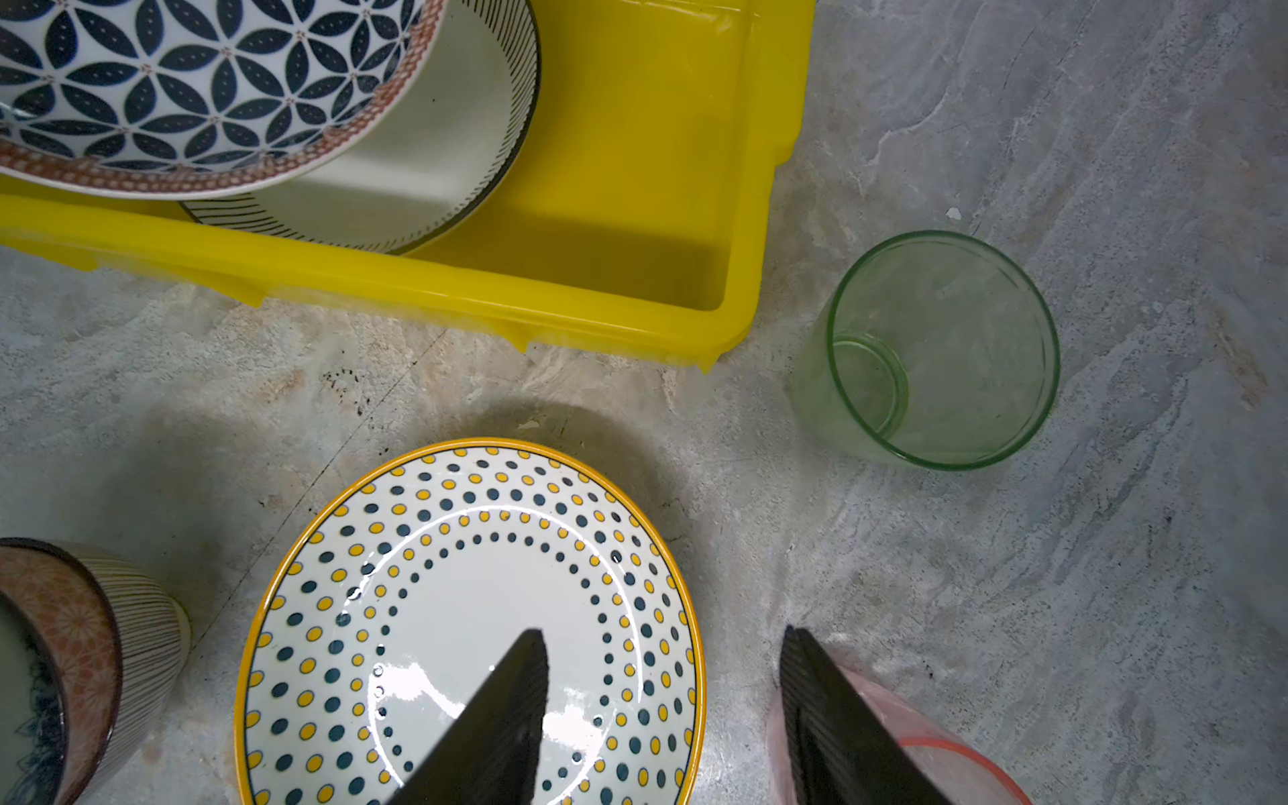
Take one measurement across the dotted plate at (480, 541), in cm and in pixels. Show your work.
Physical size ≈ 19.6 cm
Opposite edges: (254, 622), (695, 622)
Size in the image = 695 − 254 = 441 px
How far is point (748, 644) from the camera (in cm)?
23.1
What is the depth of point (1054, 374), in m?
0.161
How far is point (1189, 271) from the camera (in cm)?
26.1
